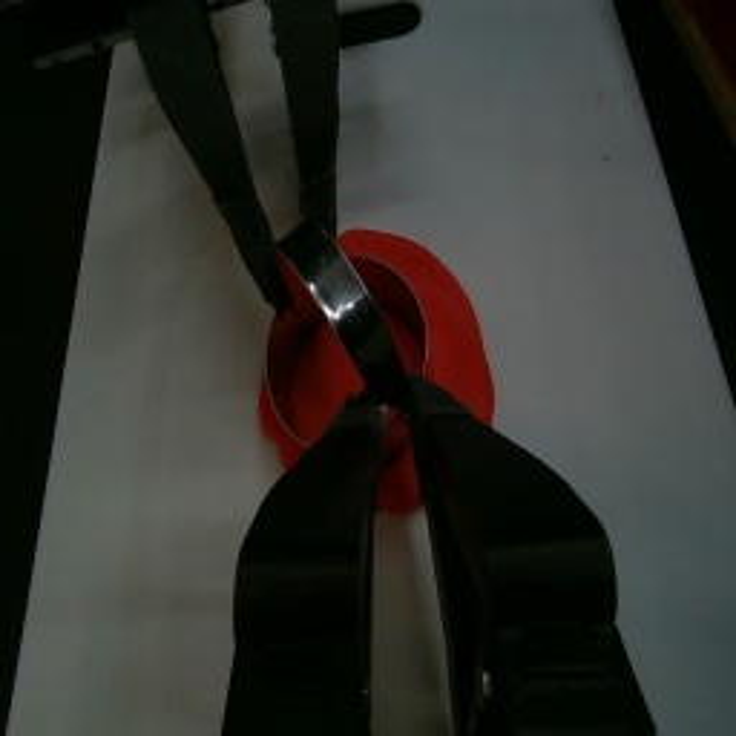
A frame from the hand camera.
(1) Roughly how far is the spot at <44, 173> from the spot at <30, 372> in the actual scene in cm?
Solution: 8.1 centimeters
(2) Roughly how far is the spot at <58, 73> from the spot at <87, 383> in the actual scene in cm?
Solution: 14.3 centimeters
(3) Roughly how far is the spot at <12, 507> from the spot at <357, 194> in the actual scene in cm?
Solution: 17.2 centimeters
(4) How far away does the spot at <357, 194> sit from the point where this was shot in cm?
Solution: 20.3 centimeters
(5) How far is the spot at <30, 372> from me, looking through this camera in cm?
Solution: 19.3 centimeters
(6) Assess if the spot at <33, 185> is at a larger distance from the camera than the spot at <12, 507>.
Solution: Yes
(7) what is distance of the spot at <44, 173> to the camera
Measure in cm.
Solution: 22.3 centimeters
